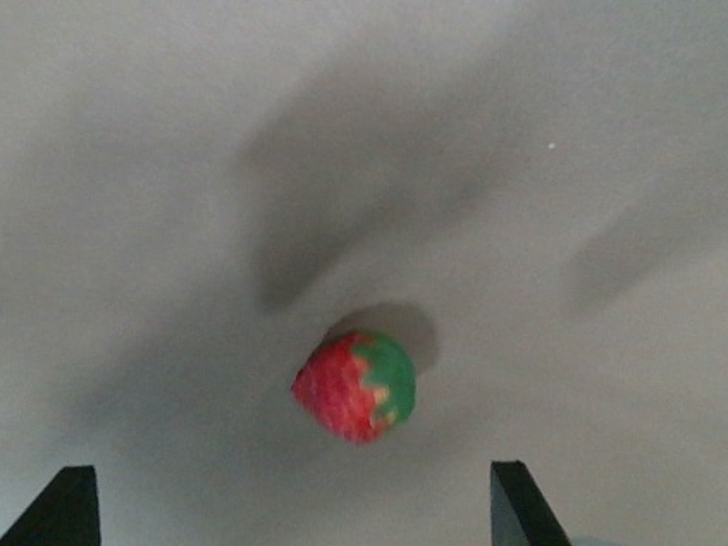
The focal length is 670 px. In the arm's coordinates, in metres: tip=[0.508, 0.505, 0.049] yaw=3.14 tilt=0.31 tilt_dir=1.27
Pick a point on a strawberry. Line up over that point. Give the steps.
Strawberry: pixel (357, 384)
Where the gripper would land: (313, 378)
Error right in the image ≈ 0.013 m
Error up in the image ≈ 0.002 m
Image right, in the arm's axes = (cos(yaw), sin(yaw)) = (cos(3.14), sin(3.14)) = (-1.000, 0.002)
Image up, in the arm's axes = (-sin(yaw), cos(yaw)) = (-0.002, -1.000)
Move = error right · image right + error up · image up = 0.013 · (-1.000, 0.002) + 0.002 · (-0.002, -1.000) = (-0.013, -0.002) m
Target = tip + move = (0.508, 0.505) + (-0.013, -0.002) = (0.495, 0.503) m
Distance to move = √((-0.013)² + (-0.002)²) = 0.013 m
Lined up already (within 0.02 m)? 0.013 < 0.02, so yes
